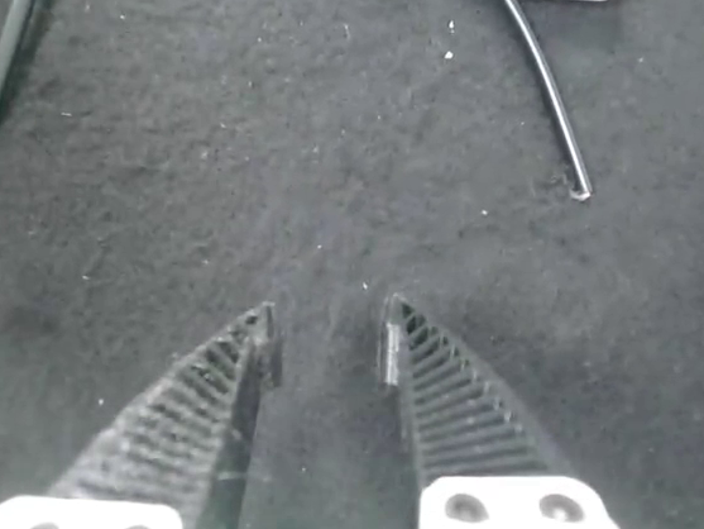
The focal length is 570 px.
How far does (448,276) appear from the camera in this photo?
0.499 ft

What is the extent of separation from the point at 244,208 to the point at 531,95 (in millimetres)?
84

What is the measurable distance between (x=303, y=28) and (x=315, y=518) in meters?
0.130

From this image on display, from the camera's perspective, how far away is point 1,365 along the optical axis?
0.150 metres

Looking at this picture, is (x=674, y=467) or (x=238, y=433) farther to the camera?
(x=674, y=467)

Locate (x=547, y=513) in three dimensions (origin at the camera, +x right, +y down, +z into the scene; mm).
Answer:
(26, 33, 80)

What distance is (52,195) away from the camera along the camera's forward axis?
15.4 centimetres

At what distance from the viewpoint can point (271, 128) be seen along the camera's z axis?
6.13 inches

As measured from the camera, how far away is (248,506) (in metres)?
0.146

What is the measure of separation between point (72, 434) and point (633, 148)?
16.5cm

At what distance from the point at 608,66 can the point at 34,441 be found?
0.597 ft

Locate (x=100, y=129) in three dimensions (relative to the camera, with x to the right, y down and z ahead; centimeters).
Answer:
(-6.9, -3.7, 15.5)

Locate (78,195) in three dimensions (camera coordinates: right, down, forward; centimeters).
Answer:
(-7.4, -1.9, 15.4)

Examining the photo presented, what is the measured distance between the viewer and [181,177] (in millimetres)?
154

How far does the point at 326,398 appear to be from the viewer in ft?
0.489

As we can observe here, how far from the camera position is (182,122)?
15.6 centimetres

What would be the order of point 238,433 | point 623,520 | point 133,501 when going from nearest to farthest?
point 133,501
point 238,433
point 623,520

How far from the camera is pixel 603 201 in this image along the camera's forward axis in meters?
0.154

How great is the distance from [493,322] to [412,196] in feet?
0.128

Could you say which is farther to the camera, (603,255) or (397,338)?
(603,255)

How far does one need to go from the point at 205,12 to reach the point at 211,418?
11.7 cm

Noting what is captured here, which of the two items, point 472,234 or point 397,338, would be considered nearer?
point 397,338

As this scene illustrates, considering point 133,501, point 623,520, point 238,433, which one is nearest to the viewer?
point 133,501
